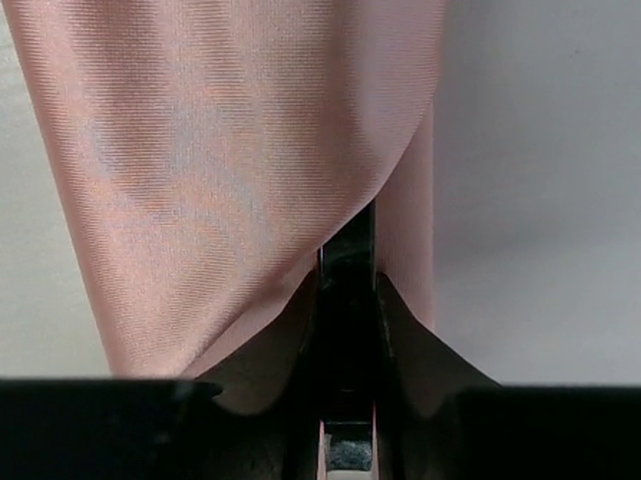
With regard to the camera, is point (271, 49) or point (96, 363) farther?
point (96, 363)

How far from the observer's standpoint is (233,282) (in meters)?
0.128

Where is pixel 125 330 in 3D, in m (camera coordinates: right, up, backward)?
(-0.046, -0.021, -0.138)

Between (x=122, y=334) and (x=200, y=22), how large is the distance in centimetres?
7.5

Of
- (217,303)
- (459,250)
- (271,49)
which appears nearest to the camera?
(271,49)

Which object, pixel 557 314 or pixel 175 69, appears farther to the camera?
pixel 557 314

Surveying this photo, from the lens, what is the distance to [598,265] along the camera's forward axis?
6.16 inches

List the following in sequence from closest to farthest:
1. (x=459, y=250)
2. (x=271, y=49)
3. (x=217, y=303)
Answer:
(x=271, y=49) < (x=217, y=303) < (x=459, y=250)

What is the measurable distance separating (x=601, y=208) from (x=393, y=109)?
0.072 meters

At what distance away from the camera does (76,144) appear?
0.120 meters

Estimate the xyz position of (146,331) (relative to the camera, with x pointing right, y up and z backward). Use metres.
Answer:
(-0.041, -0.022, -0.136)

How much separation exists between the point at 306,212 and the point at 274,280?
0.018 metres

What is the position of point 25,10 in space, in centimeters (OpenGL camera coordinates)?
(-5.7, 4.4, -11.0)

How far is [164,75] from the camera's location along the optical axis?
0.376 ft

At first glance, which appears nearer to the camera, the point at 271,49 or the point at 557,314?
the point at 271,49

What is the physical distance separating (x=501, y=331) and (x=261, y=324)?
2.96 inches

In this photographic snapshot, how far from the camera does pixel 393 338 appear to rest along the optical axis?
99 mm

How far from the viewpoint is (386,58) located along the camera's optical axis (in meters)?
0.113

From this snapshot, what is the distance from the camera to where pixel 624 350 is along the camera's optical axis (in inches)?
6.74

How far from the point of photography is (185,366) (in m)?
0.138

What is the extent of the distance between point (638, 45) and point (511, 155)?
0.040 meters

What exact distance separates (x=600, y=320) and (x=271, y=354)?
118 millimetres

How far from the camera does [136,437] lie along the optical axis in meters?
0.036
